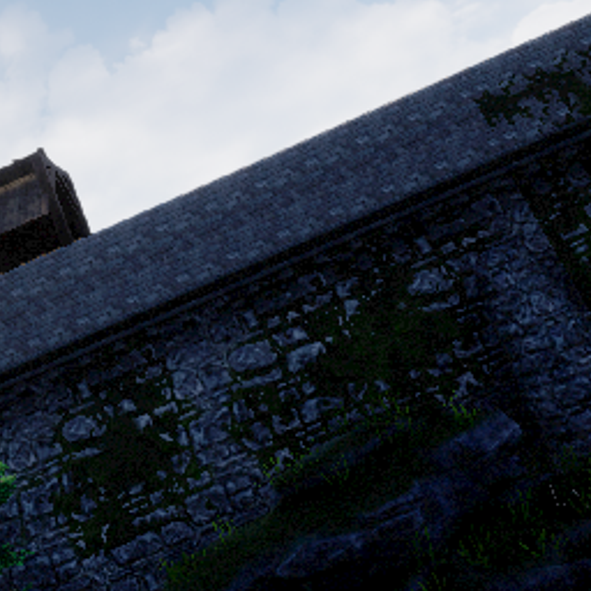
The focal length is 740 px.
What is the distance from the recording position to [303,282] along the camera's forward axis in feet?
67.9

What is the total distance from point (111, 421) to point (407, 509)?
8.92m

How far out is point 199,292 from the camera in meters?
20.2

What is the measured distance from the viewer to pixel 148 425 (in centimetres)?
2052

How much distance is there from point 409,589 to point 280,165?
35.1 feet

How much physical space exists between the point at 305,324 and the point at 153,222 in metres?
4.94

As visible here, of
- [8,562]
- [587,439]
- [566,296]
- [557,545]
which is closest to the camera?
[8,562]

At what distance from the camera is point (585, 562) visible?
14.3m

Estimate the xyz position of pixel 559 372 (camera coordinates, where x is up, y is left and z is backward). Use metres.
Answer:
(-1.53, -5.86, -19.20)

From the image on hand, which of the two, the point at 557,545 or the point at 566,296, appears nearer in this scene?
the point at 557,545

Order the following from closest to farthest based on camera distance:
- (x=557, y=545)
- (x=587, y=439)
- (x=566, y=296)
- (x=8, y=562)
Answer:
1. (x=8, y=562)
2. (x=557, y=545)
3. (x=587, y=439)
4. (x=566, y=296)

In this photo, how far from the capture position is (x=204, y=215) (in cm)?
2032

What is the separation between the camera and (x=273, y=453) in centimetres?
2046

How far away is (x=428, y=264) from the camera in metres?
20.7

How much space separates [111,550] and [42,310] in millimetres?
6428

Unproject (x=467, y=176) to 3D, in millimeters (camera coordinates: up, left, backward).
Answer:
(3274, -4368, -20356)

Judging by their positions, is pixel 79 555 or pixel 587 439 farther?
pixel 79 555

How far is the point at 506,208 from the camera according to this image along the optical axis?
20.6 meters

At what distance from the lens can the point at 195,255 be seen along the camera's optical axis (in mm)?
20257

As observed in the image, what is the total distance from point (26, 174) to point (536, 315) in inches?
599

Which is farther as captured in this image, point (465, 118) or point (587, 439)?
point (465, 118)

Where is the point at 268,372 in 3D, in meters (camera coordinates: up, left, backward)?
(-1.90, 0.87, -20.57)

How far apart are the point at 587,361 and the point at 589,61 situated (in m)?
7.79
